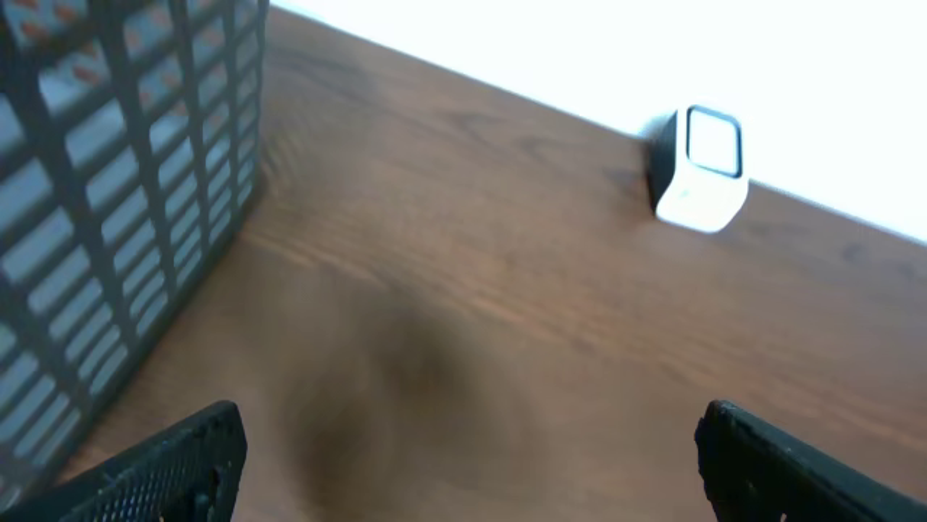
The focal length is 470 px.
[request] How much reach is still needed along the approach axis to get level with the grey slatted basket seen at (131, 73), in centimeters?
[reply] 11.0 cm
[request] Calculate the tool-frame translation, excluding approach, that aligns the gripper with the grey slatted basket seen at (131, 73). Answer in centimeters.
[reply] left by 12.1 cm, up by 5.9 cm
